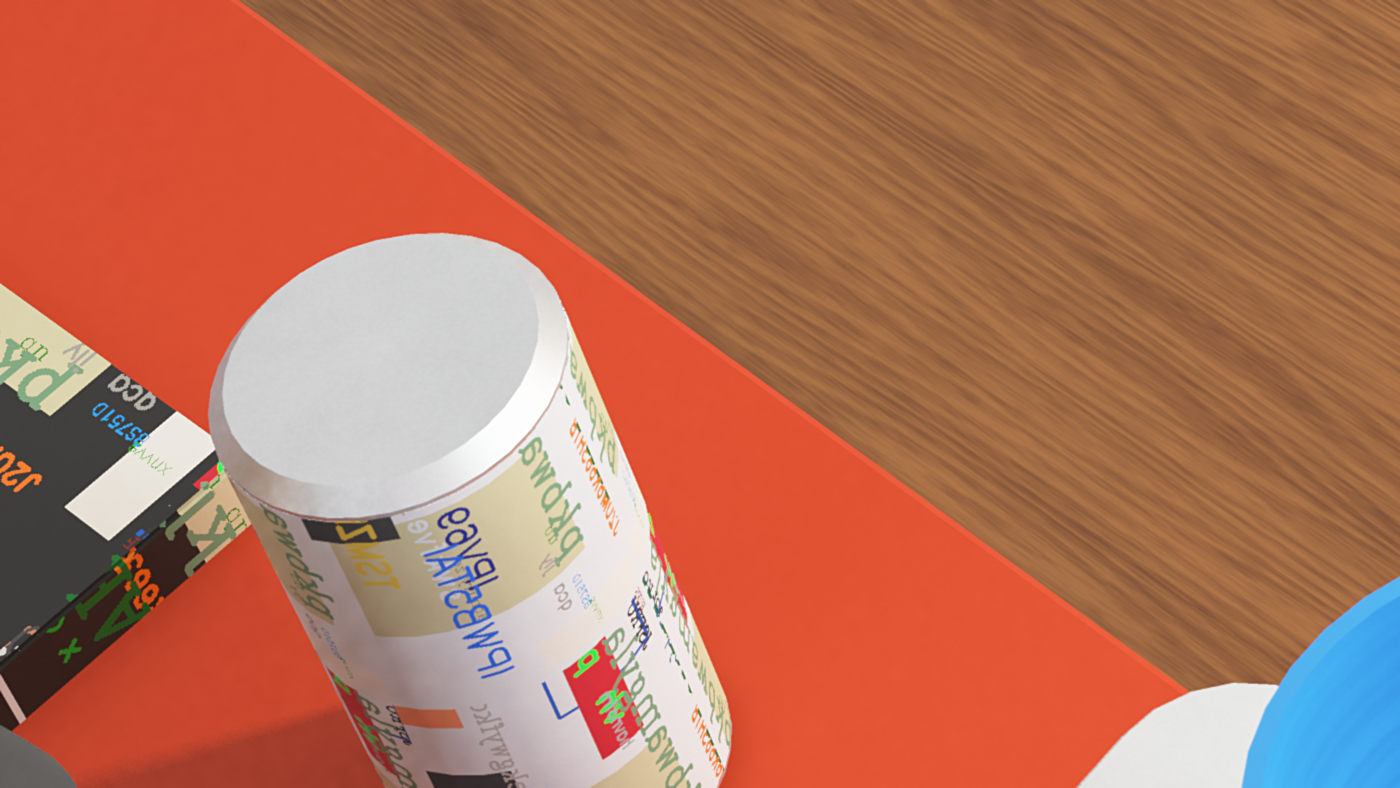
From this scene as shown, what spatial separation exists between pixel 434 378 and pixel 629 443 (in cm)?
15.1

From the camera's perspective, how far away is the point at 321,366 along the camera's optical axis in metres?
0.89

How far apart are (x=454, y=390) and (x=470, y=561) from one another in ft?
0.10

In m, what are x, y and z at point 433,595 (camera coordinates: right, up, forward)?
(-0.046, -0.035, 0.883)

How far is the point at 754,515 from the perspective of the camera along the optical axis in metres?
1.00

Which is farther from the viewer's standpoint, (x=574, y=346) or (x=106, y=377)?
(x=106, y=377)

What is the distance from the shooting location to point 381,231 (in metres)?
1.09

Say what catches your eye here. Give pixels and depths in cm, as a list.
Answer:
- can (464, 526): 87.3 cm

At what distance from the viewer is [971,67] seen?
6.435 feet

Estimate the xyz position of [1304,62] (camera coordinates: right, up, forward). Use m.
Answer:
(0.229, 0.125, 1.916)

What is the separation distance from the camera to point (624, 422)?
3.381 feet

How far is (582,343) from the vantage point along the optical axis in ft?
3.44

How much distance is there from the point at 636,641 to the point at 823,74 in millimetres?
1078

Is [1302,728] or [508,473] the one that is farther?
[508,473]

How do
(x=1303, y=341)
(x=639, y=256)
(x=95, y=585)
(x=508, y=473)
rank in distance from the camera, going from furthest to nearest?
(x=639, y=256) > (x=1303, y=341) > (x=95, y=585) > (x=508, y=473)

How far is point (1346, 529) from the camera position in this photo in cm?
176.2

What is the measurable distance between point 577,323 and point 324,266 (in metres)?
0.15

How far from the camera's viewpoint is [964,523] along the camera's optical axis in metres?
1.81
